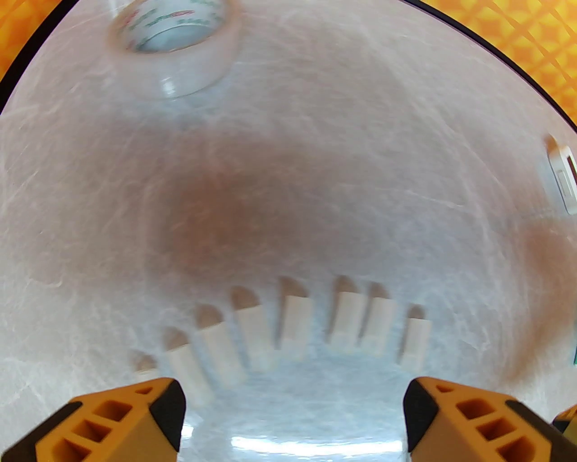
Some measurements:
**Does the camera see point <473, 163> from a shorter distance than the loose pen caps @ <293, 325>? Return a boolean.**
false

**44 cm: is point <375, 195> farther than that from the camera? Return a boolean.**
false

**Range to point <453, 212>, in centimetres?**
20.8 cm

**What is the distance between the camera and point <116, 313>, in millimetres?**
156 mm

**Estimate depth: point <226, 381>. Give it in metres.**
0.163 m

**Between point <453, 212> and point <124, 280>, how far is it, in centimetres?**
23.5 cm

